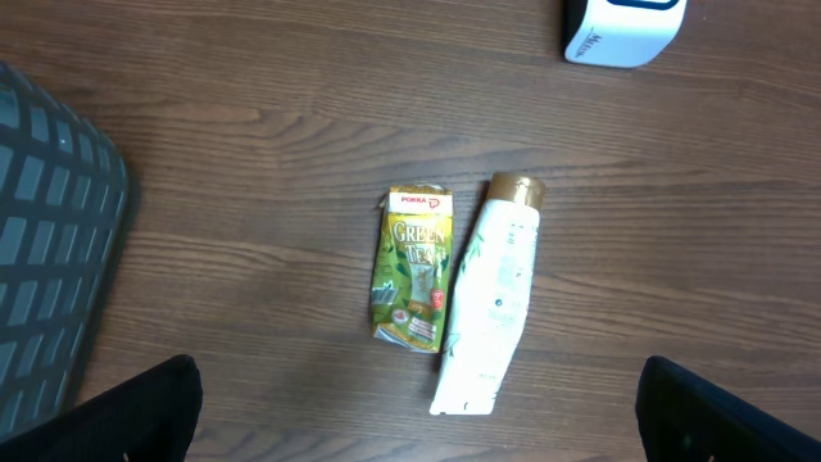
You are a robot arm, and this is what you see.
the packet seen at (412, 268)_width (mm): 65
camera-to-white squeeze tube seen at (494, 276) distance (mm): 351
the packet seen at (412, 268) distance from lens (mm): 340
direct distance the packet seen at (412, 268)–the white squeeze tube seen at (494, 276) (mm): 70
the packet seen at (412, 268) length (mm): 131
